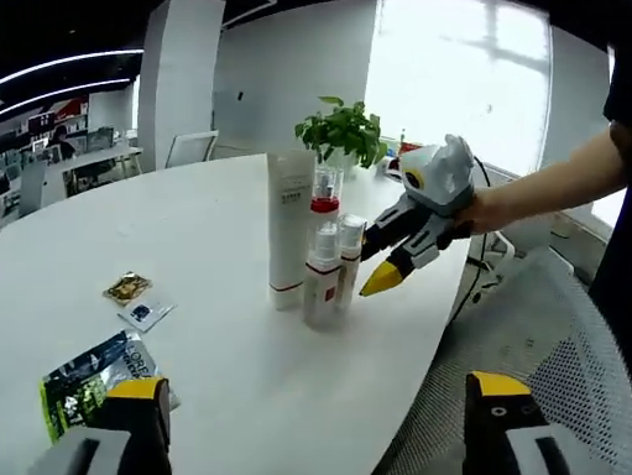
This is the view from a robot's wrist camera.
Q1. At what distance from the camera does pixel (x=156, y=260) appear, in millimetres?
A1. 379 mm

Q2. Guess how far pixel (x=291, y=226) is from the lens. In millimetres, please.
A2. 273 mm

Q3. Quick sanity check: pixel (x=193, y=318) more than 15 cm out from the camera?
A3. Yes

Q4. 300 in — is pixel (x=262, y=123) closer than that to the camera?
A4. Yes

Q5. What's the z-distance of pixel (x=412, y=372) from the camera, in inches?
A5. 9.5 in

